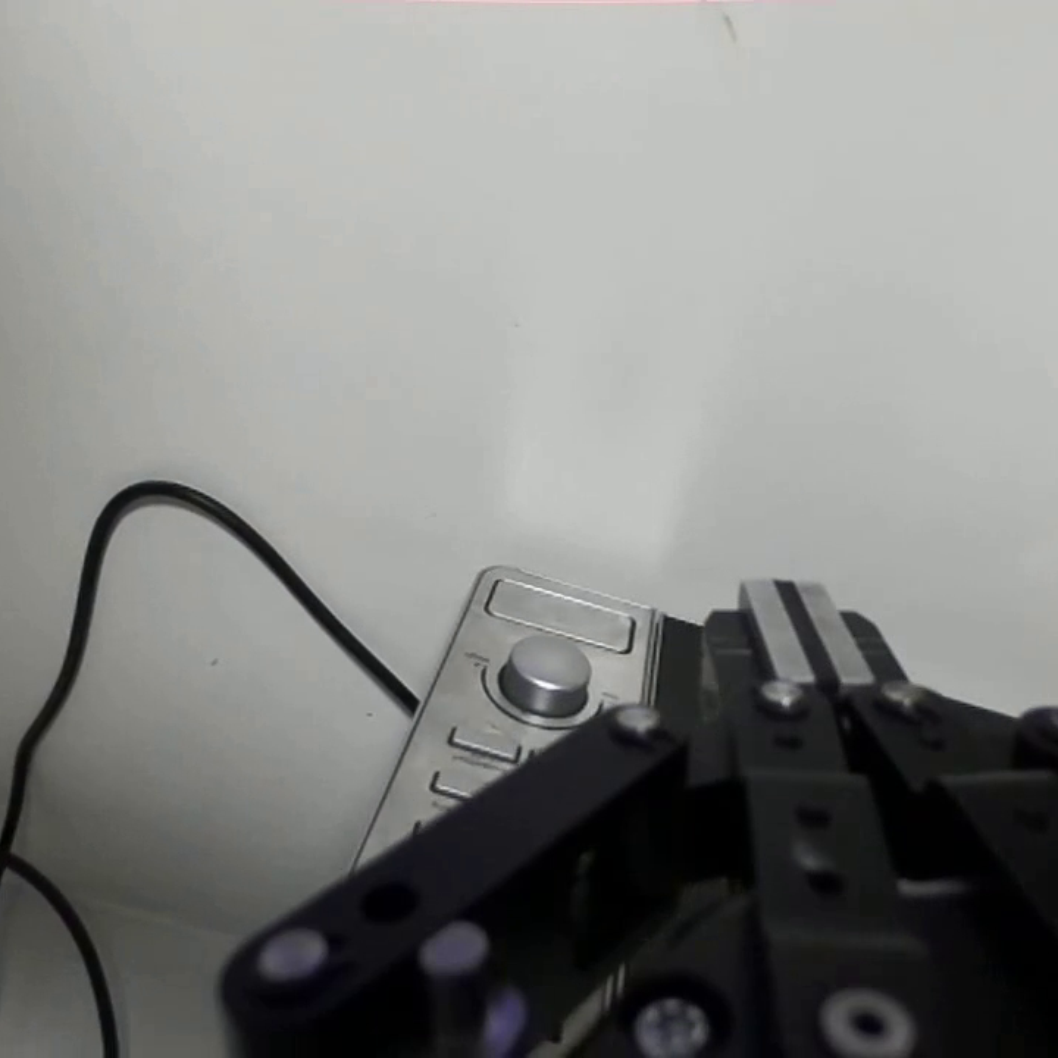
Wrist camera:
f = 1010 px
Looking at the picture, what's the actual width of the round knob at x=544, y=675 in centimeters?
3 centimeters
